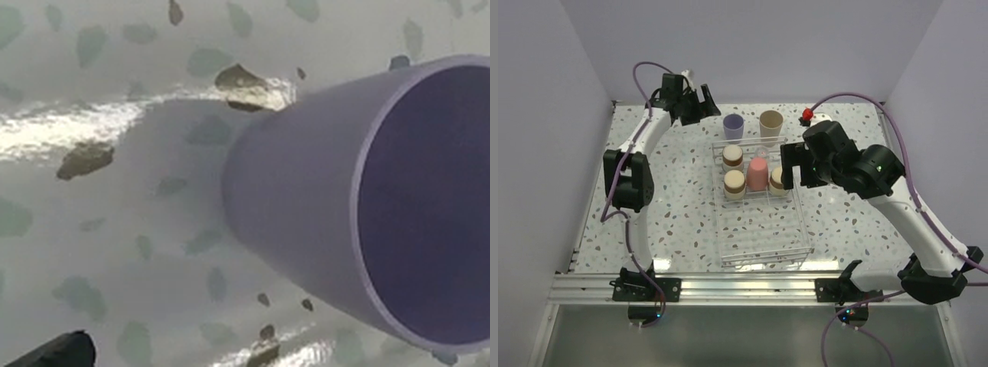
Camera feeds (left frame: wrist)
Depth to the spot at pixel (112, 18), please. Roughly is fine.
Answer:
0.25 metres.
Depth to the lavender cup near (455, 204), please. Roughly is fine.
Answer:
0.23 metres.
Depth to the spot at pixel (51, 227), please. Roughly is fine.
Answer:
0.25 metres.
